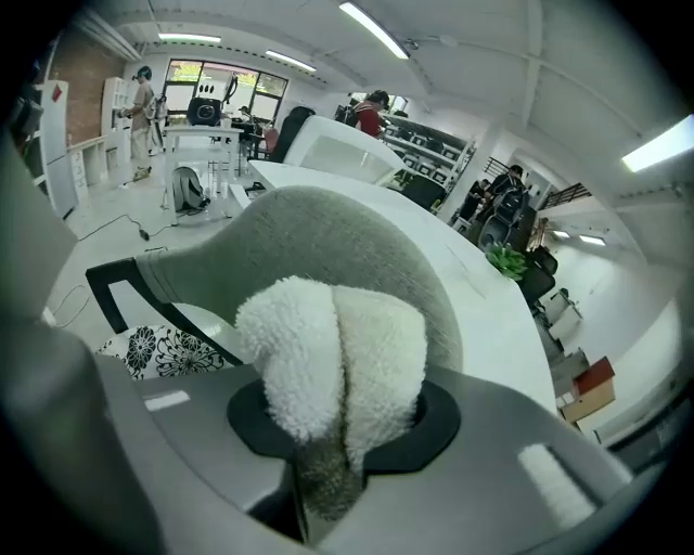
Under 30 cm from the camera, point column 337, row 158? No.
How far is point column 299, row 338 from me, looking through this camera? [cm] 6.2 cm.
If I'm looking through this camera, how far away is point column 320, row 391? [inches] 2.5 in.
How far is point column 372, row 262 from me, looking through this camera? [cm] 10.4 cm.
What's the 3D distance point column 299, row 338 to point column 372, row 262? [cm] 6.4 cm.
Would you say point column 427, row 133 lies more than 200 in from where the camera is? No.
